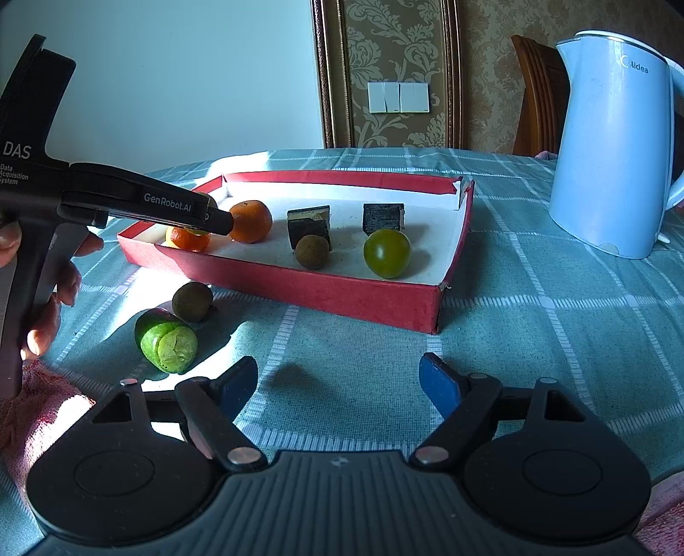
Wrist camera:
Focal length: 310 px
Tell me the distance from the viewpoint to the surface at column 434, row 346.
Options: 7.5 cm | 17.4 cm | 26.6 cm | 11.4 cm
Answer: 17.4 cm
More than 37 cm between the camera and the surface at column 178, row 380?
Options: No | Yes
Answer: No
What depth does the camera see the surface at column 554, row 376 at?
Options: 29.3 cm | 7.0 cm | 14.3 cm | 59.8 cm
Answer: 14.3 cm
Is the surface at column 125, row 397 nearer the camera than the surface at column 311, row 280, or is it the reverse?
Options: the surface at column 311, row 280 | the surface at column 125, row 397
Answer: the surface at column 125, row 397
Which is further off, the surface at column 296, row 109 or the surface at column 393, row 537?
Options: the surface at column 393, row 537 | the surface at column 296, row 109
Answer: the surface at column 296, row 109
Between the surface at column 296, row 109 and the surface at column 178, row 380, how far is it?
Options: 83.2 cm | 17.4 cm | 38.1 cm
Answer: 83.2 cm
